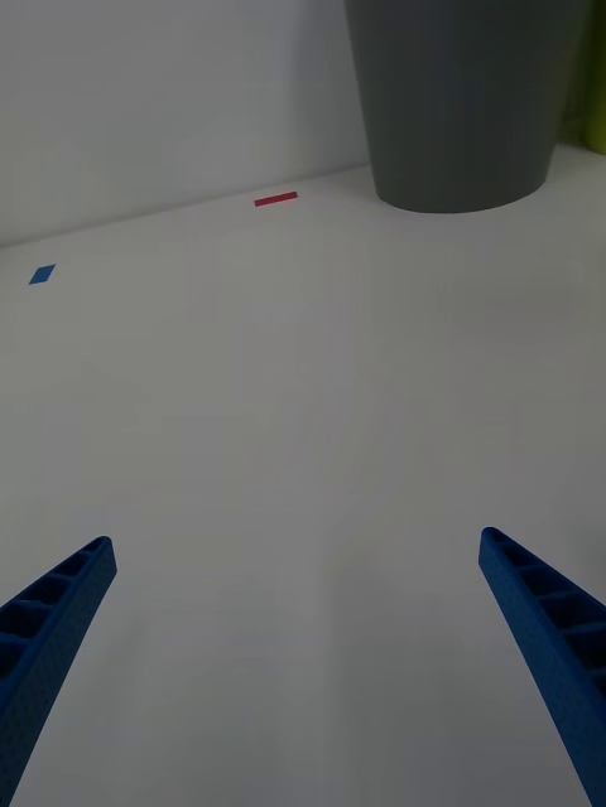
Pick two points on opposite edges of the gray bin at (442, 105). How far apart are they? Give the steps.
Real size ≈ 15.7 cm
Opposite edges: (362, 106), (562, 106)
Size in pixels = 562 - 362 = 200 px
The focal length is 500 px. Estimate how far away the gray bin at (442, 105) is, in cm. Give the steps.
Depth = focal length × real size / size in pixels = 500 × 15.7 / 200 = 39.2 cm
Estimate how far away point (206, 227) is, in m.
0.496
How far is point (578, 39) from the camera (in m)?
0.360
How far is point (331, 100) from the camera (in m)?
0.503
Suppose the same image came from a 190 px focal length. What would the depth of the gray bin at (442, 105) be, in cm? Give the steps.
Depth = focal length × real size / size in pixels = 190 × 15.7 / 200 = 14.9 cm
